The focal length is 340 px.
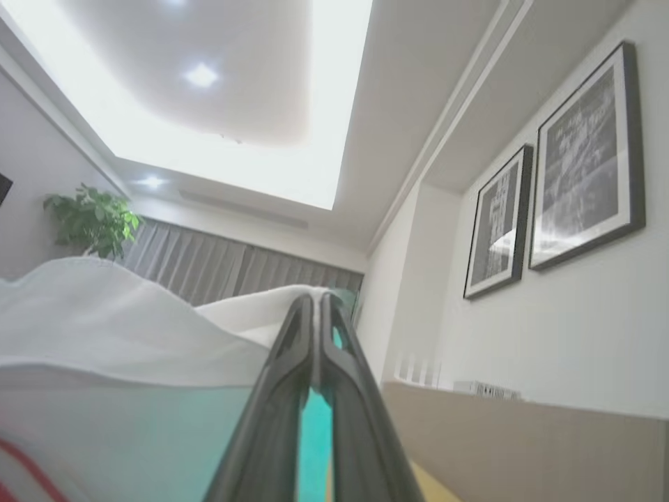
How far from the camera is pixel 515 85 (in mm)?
1572

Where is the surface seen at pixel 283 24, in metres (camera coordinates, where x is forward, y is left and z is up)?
(1.896, 0.272, 1.209)

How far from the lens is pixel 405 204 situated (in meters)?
2.710

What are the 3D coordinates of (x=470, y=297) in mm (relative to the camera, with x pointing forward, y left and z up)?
(1710, -665, -230)

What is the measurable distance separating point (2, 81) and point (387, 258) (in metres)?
3.162

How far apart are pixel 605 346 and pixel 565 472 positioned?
48.3 centimetres

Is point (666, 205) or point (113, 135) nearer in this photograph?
point (666, 205)

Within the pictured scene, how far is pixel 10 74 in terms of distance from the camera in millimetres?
2344

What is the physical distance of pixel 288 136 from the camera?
268.3 centimetres

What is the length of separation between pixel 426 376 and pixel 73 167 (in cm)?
359.0

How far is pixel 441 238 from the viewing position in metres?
2.243

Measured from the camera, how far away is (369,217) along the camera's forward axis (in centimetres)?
344.5

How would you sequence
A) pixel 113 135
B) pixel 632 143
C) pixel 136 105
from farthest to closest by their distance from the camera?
pixel 113 135, pixel 136 105, pixel 632 143

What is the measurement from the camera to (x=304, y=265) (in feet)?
13.512

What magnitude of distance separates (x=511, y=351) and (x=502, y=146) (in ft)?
3.718

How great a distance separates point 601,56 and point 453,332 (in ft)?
4.225

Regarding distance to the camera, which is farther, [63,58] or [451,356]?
[63,58]

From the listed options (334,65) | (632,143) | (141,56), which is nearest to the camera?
(632,143)

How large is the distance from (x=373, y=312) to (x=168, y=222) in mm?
2802

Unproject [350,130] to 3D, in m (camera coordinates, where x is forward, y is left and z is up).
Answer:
(2.421, -0.107, 0.820)

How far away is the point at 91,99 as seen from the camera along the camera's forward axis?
9.385 feet

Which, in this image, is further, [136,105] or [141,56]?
[136,105]

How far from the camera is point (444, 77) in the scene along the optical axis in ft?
6.172
